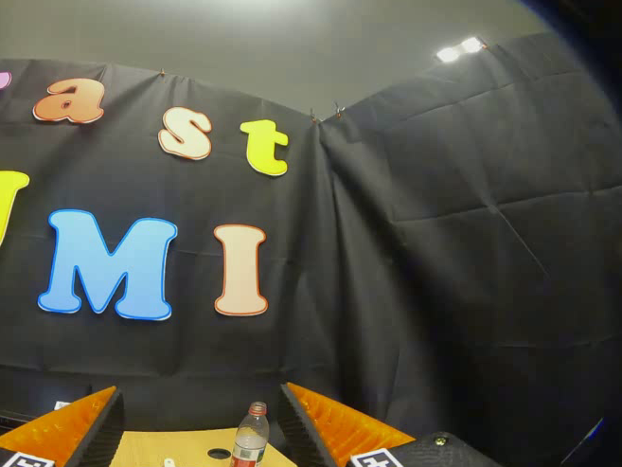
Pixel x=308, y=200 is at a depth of 1106mm.
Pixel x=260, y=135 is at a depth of 1102mm.
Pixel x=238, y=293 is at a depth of 801mm.
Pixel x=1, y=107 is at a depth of 489mm.
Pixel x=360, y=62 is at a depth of 1442mm.
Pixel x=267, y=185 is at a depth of 1016mm.
